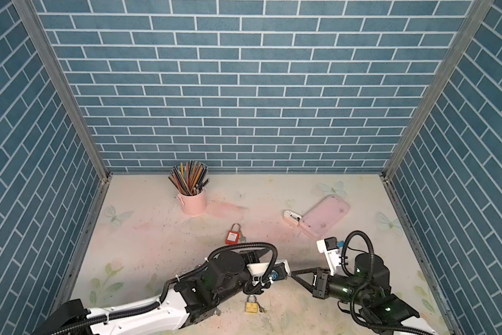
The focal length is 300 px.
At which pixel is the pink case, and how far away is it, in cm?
(330, 209), 110.2 cm
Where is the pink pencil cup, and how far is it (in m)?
(192, 205), 1.043 m
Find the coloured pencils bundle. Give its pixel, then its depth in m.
(190, 178), 1.054 m
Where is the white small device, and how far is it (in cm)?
(287, 213), 108.0 cm
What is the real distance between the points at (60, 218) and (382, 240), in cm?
109.3
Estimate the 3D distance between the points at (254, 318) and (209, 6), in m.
0.87
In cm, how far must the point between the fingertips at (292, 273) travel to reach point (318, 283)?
7.6
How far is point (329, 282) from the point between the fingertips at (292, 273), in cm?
10.3
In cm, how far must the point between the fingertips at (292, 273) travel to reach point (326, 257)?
10.5
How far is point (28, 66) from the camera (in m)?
0.82
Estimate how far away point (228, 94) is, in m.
1.00
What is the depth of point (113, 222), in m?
1.08
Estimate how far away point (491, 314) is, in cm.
78.1
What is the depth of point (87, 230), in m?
1.11
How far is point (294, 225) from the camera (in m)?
1.06
